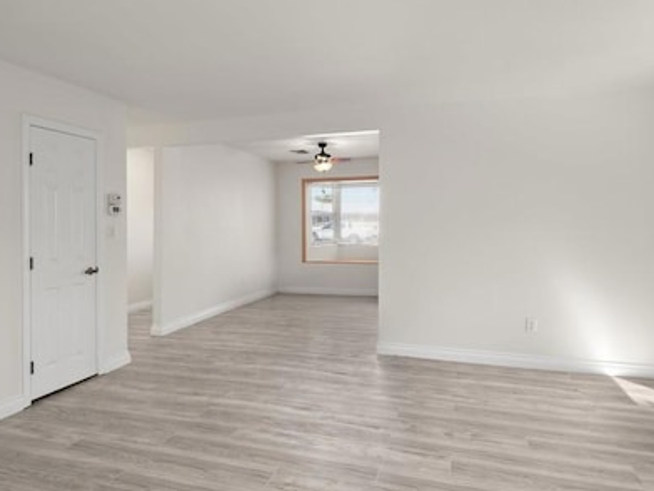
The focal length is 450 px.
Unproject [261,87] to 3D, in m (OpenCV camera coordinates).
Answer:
(-0.57, -1.36, 3.78)

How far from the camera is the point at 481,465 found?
102 inches

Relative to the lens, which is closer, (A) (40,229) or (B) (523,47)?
(B) (523,47)

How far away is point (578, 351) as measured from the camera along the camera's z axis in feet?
13.6

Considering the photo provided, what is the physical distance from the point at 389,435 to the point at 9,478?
214 centimetres

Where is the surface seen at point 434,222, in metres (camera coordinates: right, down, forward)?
(1.06, -0.24, 4.47)

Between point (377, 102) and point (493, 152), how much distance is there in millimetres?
1204

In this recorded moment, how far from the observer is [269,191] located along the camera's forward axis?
8463 mm

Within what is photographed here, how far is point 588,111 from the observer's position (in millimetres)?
3973

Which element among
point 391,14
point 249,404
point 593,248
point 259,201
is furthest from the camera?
point 259,201

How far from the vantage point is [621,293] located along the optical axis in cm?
401

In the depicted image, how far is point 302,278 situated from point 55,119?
5.70 m

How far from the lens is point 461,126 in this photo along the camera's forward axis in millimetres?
4324

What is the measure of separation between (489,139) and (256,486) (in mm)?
3485

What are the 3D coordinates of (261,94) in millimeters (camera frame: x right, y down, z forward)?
(-599, -1377, 3993)

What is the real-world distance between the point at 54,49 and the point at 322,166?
13.5 feet

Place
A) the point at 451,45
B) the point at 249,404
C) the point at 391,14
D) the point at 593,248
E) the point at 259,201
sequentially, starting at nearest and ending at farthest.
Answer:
the point at 391,14, the point at 451,45, the point at 249,404, the point at 593,248, the point at 259,201

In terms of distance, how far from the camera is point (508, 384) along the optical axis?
3.85 meters

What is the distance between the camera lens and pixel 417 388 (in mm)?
3760

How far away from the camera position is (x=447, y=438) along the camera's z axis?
9.55ft

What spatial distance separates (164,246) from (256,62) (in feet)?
9.80

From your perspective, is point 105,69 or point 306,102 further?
point 306,102

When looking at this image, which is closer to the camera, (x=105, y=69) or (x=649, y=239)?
(x=105, y=69)
